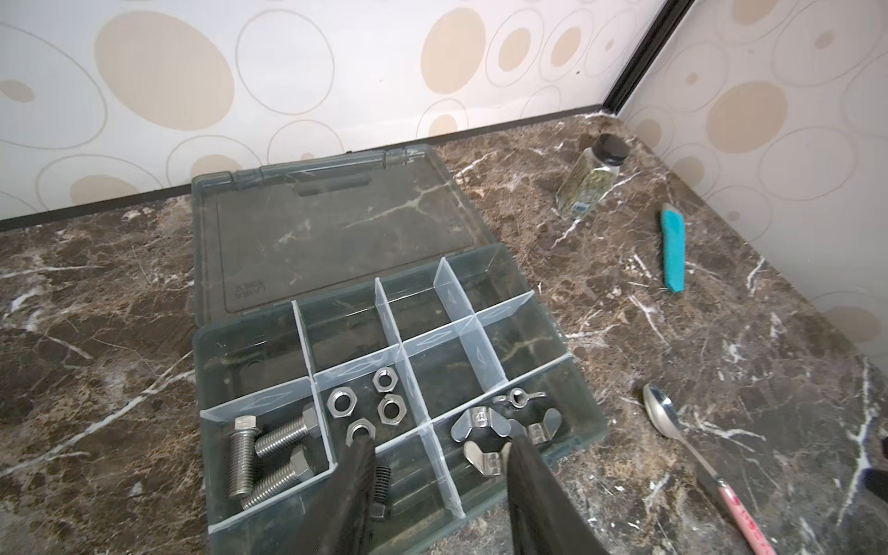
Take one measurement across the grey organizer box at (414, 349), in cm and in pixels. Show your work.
True span ≈ 31.2 cm
Endpoints: (196, 367), (562, 337)
Span in the image = √((562 - 196)² + (367 - 337)²) = 367 px
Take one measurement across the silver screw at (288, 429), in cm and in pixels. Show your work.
True span ≈ 5.0 cm
Endpoints: (255, 442), (317, 418)
Span in the image = √((317 - 255)² + (442 - 418)²) = 66 px
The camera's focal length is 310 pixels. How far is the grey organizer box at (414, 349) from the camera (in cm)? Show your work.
Depth = focal length · true span / span in the image = 310 · 31.2 / 367 = 26.4 cm
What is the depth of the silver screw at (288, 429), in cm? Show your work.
Depth = focal length · true span / span in the image = 310 · 5.0 / 66 = 23.5 cm
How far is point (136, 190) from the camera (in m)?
0.37
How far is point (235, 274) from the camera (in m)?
0.32
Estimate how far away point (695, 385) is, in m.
0.36
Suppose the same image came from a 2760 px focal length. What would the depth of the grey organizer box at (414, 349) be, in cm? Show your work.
Depth = focal length · true span / span in the image = 2760 · 31.2 / 367 = 234.6 cm
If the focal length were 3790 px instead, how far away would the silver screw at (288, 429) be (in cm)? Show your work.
Depth = focal length · true span / span in the image = 3790 · 5.0 / 66 = 287.1 cm
